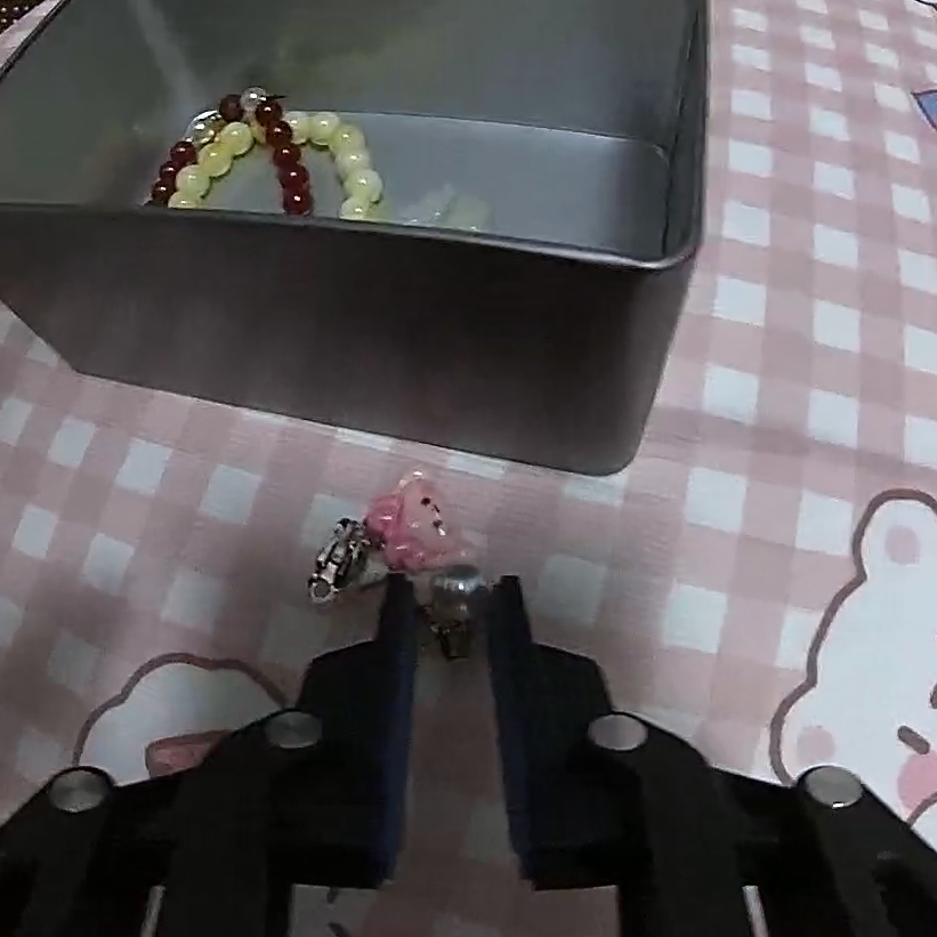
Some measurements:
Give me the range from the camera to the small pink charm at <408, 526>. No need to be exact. 0.13 m
